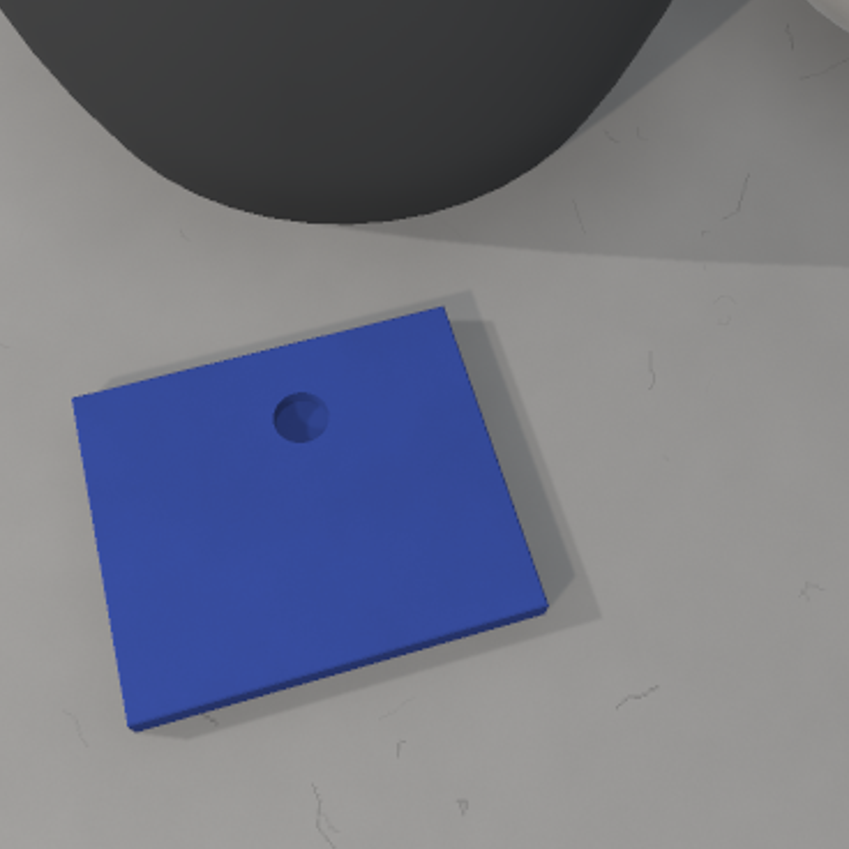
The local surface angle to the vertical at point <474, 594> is 90°.
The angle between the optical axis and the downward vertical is 25°.
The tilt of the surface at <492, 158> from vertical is 15°.
